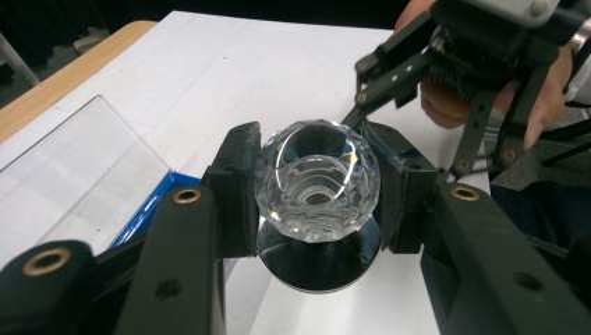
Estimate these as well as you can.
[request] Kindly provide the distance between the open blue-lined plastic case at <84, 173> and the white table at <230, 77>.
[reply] Around 21.8 cm.
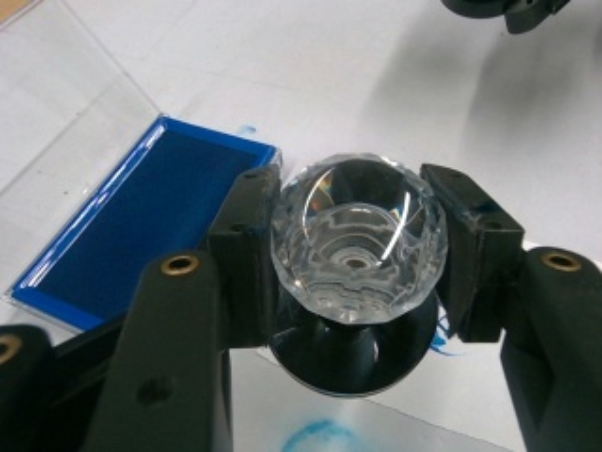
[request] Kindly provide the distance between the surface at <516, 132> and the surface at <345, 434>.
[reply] Around 20.4 cm.
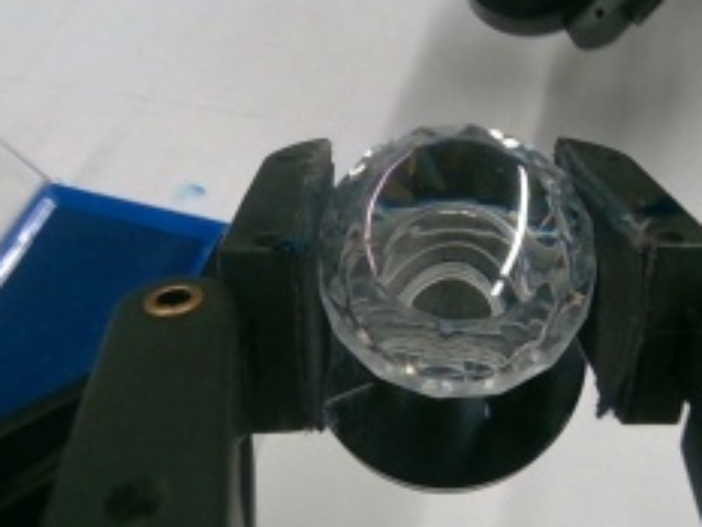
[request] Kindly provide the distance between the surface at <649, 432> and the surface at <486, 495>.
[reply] Around 5.7 cm.
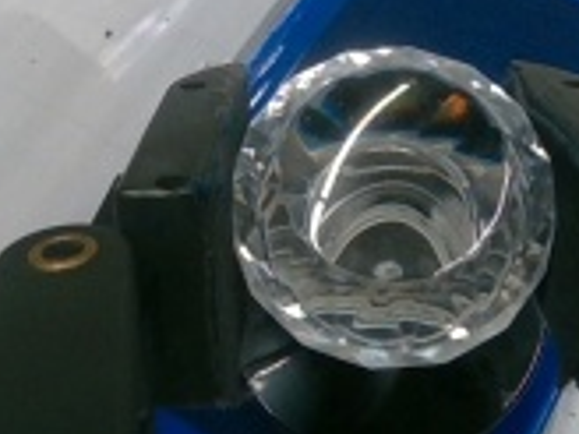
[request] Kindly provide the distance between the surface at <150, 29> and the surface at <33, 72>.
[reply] Around 2.7 cm.
